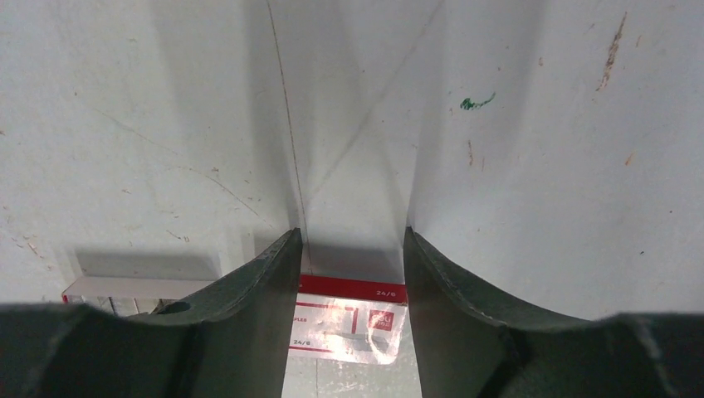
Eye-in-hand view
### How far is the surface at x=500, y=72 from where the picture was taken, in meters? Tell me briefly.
0.12 m or so.

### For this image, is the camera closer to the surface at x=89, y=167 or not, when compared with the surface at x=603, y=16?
no

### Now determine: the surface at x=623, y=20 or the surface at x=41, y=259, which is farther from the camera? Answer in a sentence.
The farther one is the surface at x=41, y=259.

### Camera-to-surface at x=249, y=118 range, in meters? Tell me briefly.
Looks like 0.13 m.

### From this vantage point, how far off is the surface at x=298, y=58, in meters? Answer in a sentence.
Its depth is about 0.13 m.

